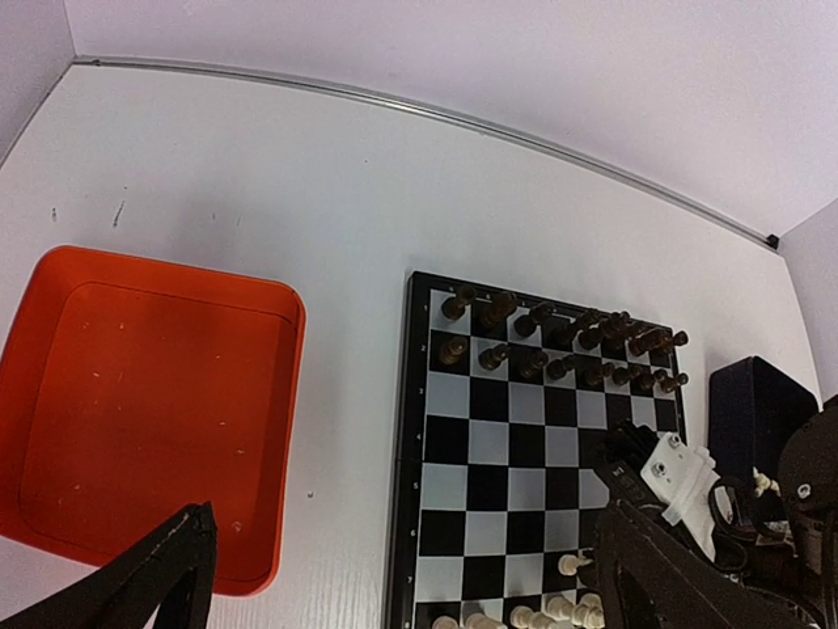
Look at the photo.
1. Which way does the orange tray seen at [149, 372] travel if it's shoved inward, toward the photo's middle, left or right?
Right
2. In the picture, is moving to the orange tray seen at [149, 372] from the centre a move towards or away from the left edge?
Towards
